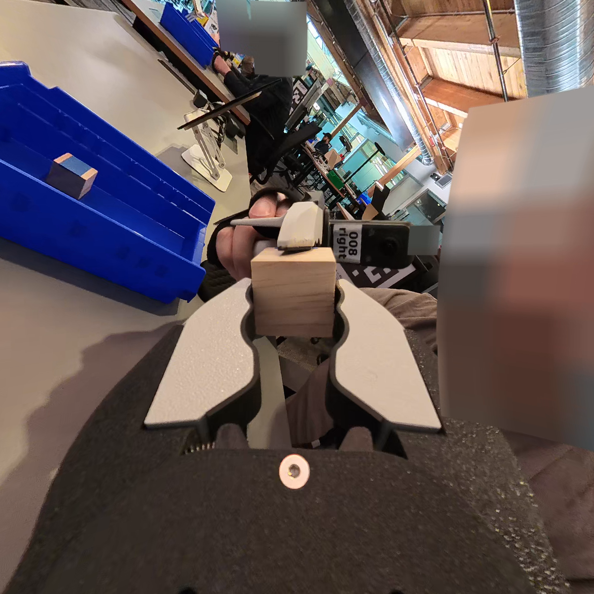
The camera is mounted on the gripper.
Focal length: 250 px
The offset in depth of the bin at pixel (106, 231) relative to pixel (236, 245) is 5.7 centimeters.
Between pixel (443, 47) and pixel (204, 224), the object deeper in the scene is pixel (443, 47).
Given pixel (78, 449) and pixel (128, 45), the farther one from the lens is pixel (128, 45).
In this image, the depth of pixel (225, 331) is roughly 9.0 centimeters.
In camera coordinates, pixel (260, 242) has a depth of 21.9 centimeters.
